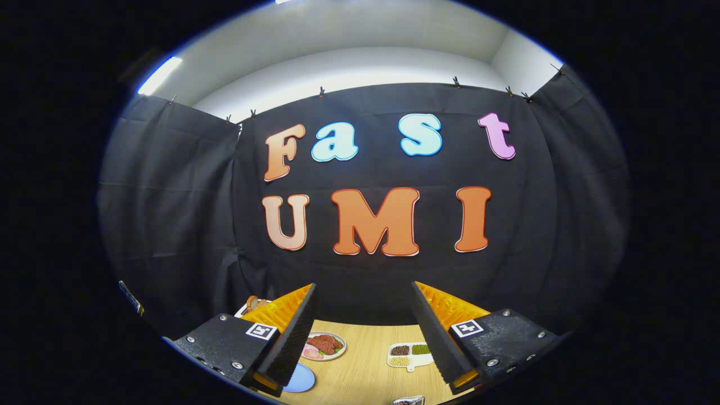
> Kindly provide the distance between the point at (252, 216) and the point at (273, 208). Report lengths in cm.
18.5 centimeters
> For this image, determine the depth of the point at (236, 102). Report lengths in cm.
92.2 centimeters
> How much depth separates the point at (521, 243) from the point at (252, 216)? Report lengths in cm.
31.0 centimeters
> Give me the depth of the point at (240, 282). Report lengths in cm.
85.1 centimeters
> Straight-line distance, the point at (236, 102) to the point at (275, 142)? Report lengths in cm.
77.1 centimeters
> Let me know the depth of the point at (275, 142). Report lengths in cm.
84.2 centimeters
